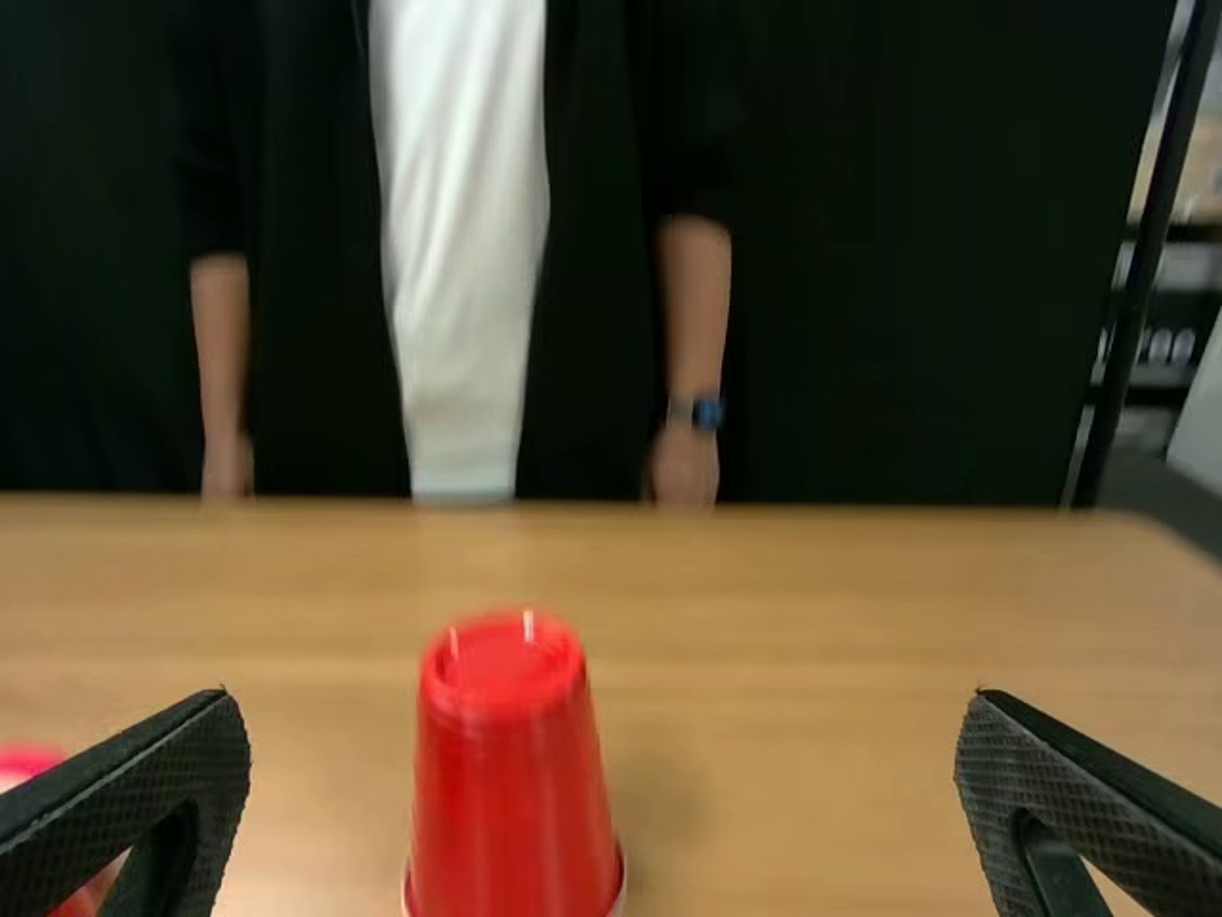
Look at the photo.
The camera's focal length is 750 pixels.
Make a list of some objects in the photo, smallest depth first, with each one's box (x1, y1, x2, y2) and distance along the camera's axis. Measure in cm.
- red plastic cup: [405, 609, 624, 917], 26.5 cm
- black metal shelf: [1073, 0, 1222, 506], 89.3 cm

